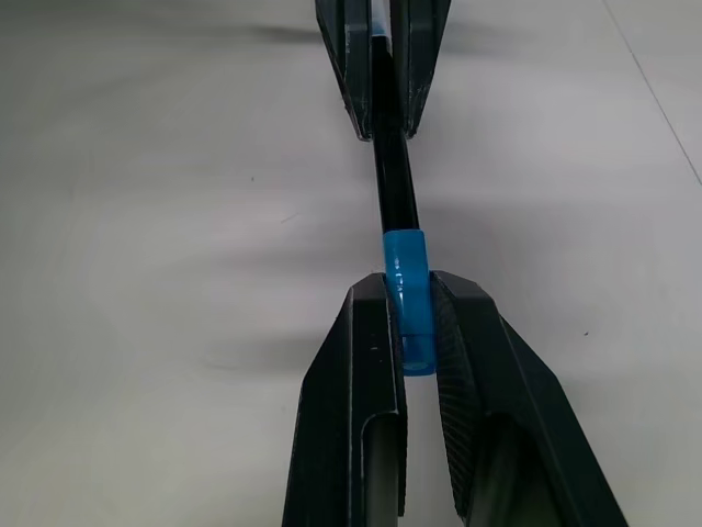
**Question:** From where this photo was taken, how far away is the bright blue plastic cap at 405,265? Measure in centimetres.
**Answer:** 9.6 cm

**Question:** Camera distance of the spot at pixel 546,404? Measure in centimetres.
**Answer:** 6.2 cm

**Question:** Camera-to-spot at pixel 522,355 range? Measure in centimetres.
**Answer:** 6.7 cm

